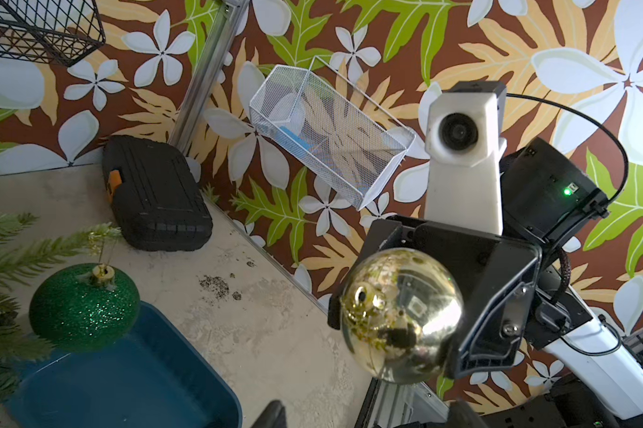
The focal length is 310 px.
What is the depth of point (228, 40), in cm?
67.8
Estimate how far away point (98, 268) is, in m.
0.203
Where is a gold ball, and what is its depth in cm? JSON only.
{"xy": [401, 316], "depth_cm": 12.1}
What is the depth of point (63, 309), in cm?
19.5
